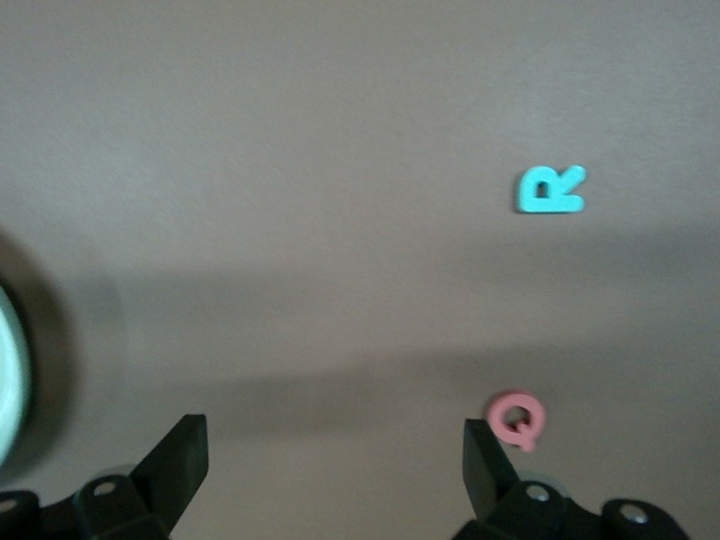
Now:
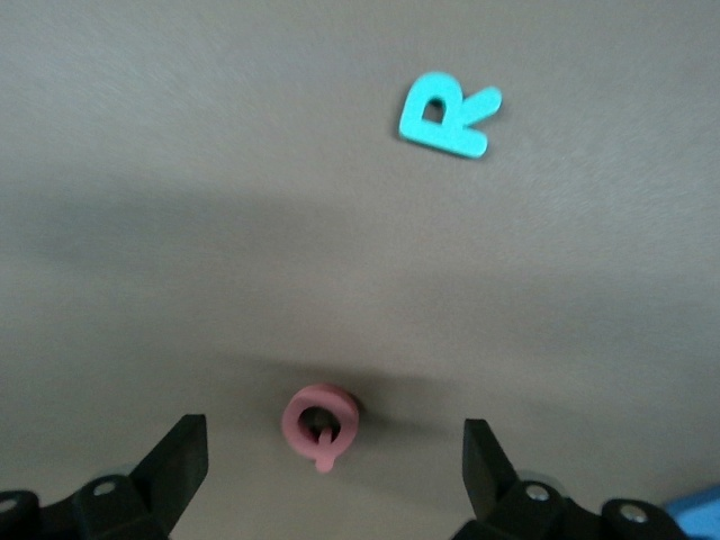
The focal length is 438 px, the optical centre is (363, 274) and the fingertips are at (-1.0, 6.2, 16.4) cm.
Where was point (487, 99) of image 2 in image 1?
[576, 172]
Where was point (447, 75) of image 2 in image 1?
[545, 166]
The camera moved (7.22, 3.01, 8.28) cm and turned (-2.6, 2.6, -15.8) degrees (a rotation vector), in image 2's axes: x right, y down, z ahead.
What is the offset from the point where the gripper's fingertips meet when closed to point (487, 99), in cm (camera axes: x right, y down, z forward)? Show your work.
Same point in image 1: (576, 172)
Lens distortion: small
Without the rotation = (576, 172) rotated by (2.6, -2.6, 15.8) degrees = (576, 212)
Shift in y = 212 - 99 = 113 px
Pixels from centre = 212 - 274 = -62 px
Depth = (focal length * move down - pixels from centre * move ahead) / shift = (438 * 3.01 - (-62) * 8.28) / 113 = (1318.38 - (-513.36)) / 113 = 1831.74 / 113 = 16.2 cm
Right of the camera = (x - centre x) * depth / focal length = (487 - 363) * 16.2 / 438 = 4.6 cm
Down from the camera = (y - centre y) * depth / focal length = (99 - 274) * 16.2 / 438 = -6.5 cm
From the fingertips = (right, down, depth) - fingertips = (4.6, -6.5, 16.2) - (-1.0, 6.2, 16.4) = (5.6, -12.7, -0.2) cm
Between the fingers? no
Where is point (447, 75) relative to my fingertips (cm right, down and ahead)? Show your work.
Same point in image 1: (545, 166)
Lens distortion: small
Without the rotation = (545, 166) rotated by (2.6, -2.6, 15.8) degrees = (549, 198)
Shift in y = 198 - 75 = 123 px
Pixels from centre = 198 - 274 = -76 px
Depth = (focal length * move down - pixels from centre * move ahead) / shift = (438 * 3.01 - (-76) * 8.28) / 123 = (1318.38 - (-629.28)) / 123 = 1947.66 / 123 = 15.8 cm
Right of the camera = (x - centre x) * depth / focal length = (447 - 363) * 15.8 / 438 = 3.0 cm
Down from the camera = (y - centre y) * depth / focal length = (75 - 274) * 15.8 / 438 = -7.2 cm
From the fingertips = (right, down, depth) - fingertips = (3.0, -7.2, 15.8) - (-1.0, 6.2, 16.4) = (4.0, -13.4, -0.6) cm
Between the fingers? no
